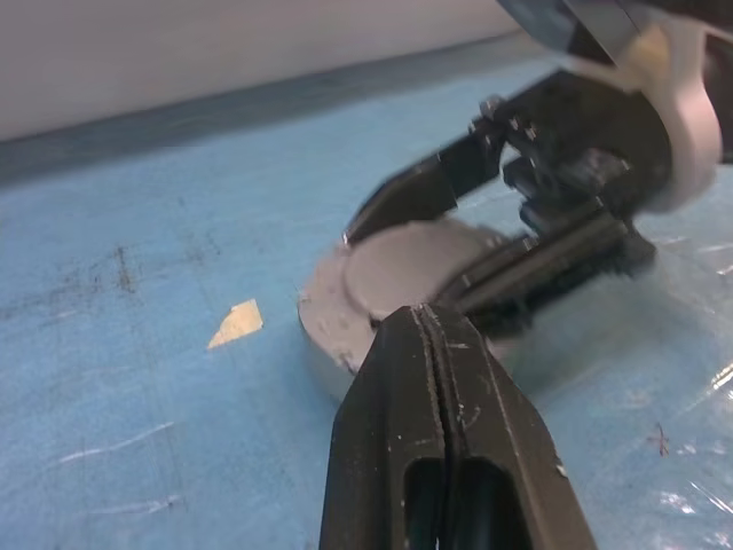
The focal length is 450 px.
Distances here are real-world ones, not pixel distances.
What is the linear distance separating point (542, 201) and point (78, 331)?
0.235 m

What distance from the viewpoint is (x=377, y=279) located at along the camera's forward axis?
6.74 inches

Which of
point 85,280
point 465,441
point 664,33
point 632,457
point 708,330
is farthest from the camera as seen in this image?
point 85,280

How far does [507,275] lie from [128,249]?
0.264 metres

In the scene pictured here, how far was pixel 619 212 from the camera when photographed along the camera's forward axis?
13.6 cm

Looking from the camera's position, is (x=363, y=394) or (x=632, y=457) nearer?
(x=363, y=394)

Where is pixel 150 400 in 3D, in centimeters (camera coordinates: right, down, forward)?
(-9.6, 5.3, 19.5)

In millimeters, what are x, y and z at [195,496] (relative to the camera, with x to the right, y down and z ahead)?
(-61, 76, 157)

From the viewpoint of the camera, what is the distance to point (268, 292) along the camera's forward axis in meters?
0.248

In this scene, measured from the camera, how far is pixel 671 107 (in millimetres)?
133

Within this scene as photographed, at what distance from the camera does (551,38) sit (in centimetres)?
13.6

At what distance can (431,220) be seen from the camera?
0.192 metres

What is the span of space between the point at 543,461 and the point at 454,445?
1.2 centimetres

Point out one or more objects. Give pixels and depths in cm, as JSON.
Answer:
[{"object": "disc", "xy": [401, 257], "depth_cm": 17.5}]

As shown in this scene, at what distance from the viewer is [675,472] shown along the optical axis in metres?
0.152

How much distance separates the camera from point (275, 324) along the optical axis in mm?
227

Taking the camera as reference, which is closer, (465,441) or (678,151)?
(465,441)

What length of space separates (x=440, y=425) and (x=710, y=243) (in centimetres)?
27.0
